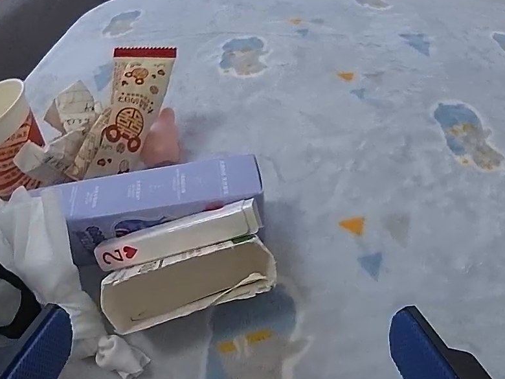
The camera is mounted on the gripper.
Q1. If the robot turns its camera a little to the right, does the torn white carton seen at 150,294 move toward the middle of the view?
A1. No.

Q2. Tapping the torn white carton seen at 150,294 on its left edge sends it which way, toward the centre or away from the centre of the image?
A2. Toward the centre.

